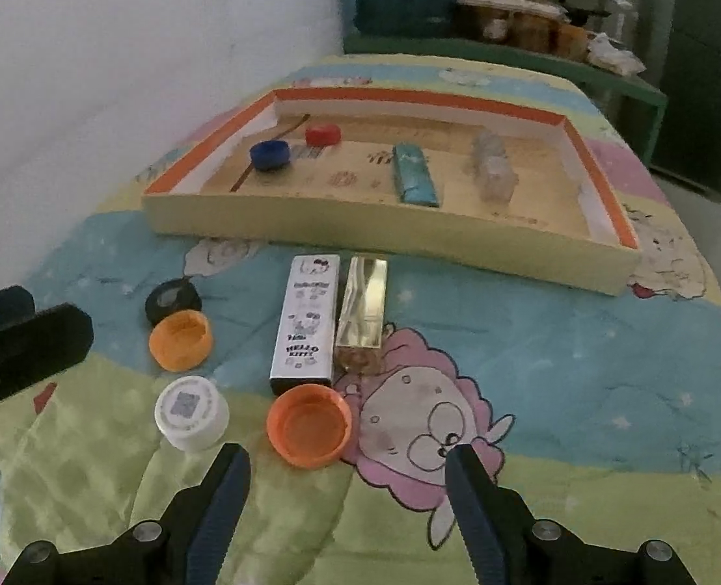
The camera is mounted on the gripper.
- Which object lies further away from the lens, the orange cap at column 310, row 427 or the Hello Kitty box at column 308, row 322?
[A] the orange cap
[B] the Hello Kitty box
- [B]
- Which object lies further away from the lens, the cardboard tray at column 391, row 234 or the white cap at column 192, row 413?
[A] the cardboard tray
[B] the white cap
- [A]
- Which object lies further away from the lens, point column 284, row 61 or point column 595, row 378?
[A] point column 595, row 378
[B] point column 284, row 61
- [B]
- Which object lies further away from the lens, point column 633, row 517 or point column 235, row 383?
[A] point column 235, row 383
[B] point column 633, row 517
- [A]
- Which object lies further away from the lens, point column 79, row 63 or point column 498, row 63?
[A] point column 79, row 63
[B] point column 498, row 63
- [B]
- Tell me the distance from the camera to point column 613, row 409.
[A] 3.7 cm
[B] 28.9 cm
[C] 14.6 cm
[D] 7.4 cm
- [C]
- I'm wondering how far point column 79, row 63 is from the white cap at column 192, row 413.
[A] 96.8 cm
[B] 55.8 cm
[C] 168.0 cm
[D] 32.1 cm
- [D]
